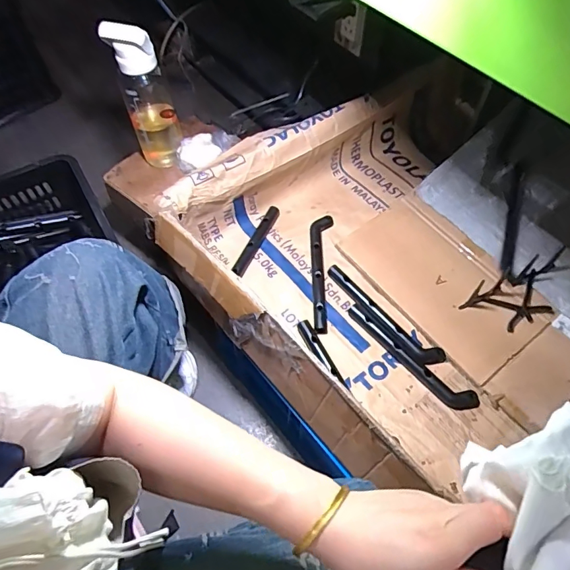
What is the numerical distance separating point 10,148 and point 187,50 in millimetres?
596

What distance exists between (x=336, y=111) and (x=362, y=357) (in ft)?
1.503

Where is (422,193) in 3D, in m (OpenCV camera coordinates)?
(0.273, -0.181, 0.884)

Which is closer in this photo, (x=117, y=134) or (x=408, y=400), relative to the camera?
(x=408, y=400)

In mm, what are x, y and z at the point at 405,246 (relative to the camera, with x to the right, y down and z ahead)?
(226, -72, 835)

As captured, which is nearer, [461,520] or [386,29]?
[461,520]

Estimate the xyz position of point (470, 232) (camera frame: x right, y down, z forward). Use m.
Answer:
(0.347, -0.098, 0.837)

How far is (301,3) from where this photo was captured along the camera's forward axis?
701 millimetres

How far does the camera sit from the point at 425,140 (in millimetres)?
999

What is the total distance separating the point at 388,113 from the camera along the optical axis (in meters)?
0.912

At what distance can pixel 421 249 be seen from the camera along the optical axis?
832 millimetres

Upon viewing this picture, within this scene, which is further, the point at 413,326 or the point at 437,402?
the point at 413,326

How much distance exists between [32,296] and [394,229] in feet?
2.016

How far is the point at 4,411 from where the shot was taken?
0.267 meters

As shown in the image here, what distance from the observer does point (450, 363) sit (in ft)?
2.426

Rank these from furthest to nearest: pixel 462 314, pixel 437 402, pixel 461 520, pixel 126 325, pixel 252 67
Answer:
1. pixel 252 67
2. pixel 462 314
3. pixel 437 402
4. pixel 126 325
5. pixel 461 520

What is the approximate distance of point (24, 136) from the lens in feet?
4.279

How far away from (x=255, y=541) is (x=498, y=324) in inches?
21.19

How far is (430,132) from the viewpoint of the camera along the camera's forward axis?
3.257 ft

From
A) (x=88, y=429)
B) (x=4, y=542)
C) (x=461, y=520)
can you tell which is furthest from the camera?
(x=88, y=429)

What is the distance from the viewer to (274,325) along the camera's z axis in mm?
636

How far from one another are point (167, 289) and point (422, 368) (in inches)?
17.64

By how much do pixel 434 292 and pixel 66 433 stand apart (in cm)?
65.4
